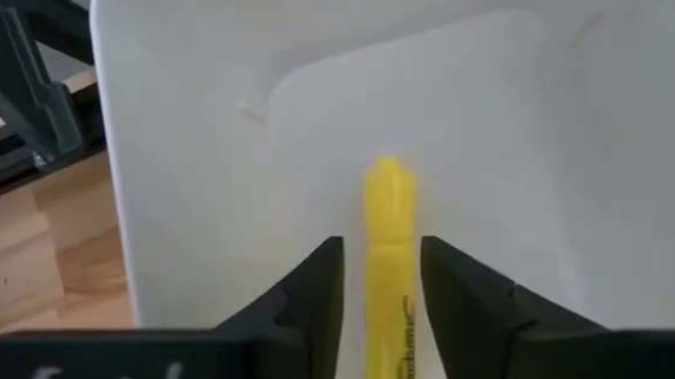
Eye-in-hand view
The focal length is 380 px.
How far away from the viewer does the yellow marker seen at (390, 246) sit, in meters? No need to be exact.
0.12 meters

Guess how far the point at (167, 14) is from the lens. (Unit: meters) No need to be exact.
0.10 meters

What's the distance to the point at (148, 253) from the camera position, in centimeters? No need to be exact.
8 centimeters

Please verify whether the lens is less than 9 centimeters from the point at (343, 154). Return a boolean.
False

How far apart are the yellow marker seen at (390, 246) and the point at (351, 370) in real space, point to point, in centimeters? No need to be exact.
6 centimeters

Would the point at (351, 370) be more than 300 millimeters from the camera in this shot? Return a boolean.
False

